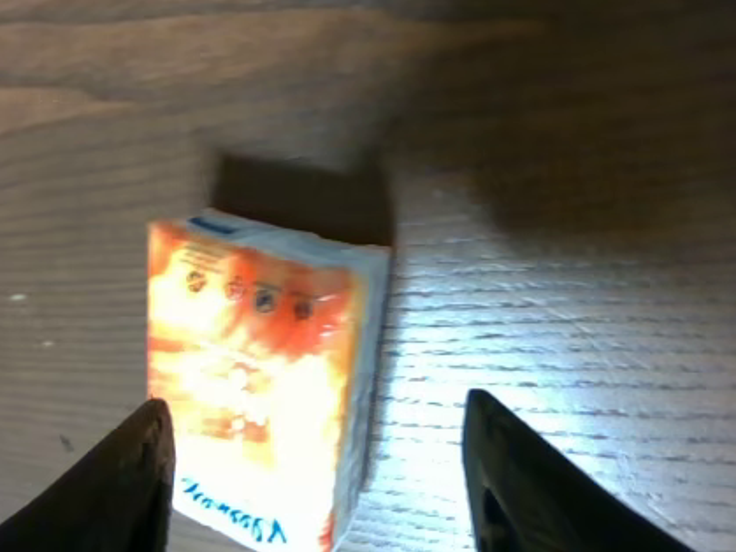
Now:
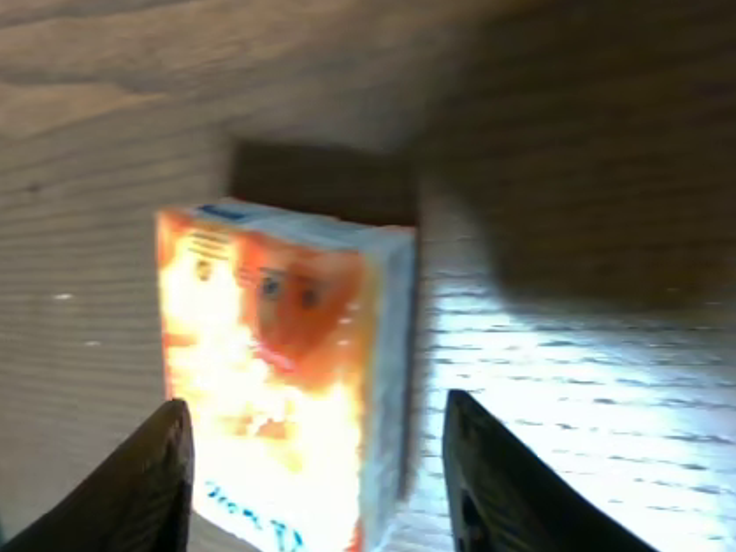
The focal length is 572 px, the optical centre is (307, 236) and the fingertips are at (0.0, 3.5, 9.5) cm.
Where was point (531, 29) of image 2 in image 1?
[471, 64]
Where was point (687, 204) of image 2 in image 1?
[596, 217]
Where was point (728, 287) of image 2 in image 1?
[625, 286]
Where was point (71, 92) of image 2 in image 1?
[33, 96]
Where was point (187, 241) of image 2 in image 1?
[180, 253]
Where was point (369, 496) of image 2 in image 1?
[341, 488]
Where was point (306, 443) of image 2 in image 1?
[285, 443]
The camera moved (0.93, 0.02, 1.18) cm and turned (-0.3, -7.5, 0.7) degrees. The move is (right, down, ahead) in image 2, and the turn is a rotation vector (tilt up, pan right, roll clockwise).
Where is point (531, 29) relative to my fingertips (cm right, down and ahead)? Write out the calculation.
Same point in image 1: (471, 64)
Lens distortion: small
Without the rotation = (471, 64) rotated by (0.3, 7.5, -0.7) degrees = (554, 50)
Shift in x = 554 − 531 = 23 px
Pixels from centre = 554 − 307 = 247 px
Depth = (focal length × move right − pixels from centre × move ahead) / shift = (572 × 0.93 − 247 × 1.18) / 23 = (531.96 − 291.46) / 23 = 240.5 / 23 = 10.5 cm
Right of the camera = (x − centre x) × depth / focal length = (531 − 307) × 10.5 / 572 = 4.1 cm
Down from the camera = (y − centre y) × depth / focal length = (29 − 236) × 10.5 / 572 = -3.8 cm
Offset = (right, down, depth) − fingertips = (4.1, -3.8, 10.5) − (0.0, 3.5, 9.5) = (4.1, -7.3, 1.0) cm
Between the fingers? no
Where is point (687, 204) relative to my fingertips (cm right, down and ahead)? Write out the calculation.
Same point in image 1: (596, 217)
Lens distortion: small, but the point shifts too little to triangulate reliably
Depth by eye ≈ 9.6 cm
Right of the camera = (x − centre x) × depth / focal length = (687 − 307) × 9.6 / 572 = 6.4 cm
Down from the camera = (y − centre y) × depth / focal length = (204 − 236) × 9.6 / 572 = -0.5 cm
Offset = (right, down, depth) − fingertips = (6.4, -0.5, 9.6) − (0.0, 3.5, 9.5) = (6.4, -4.0, 0.1) cm
Between the fingers? no
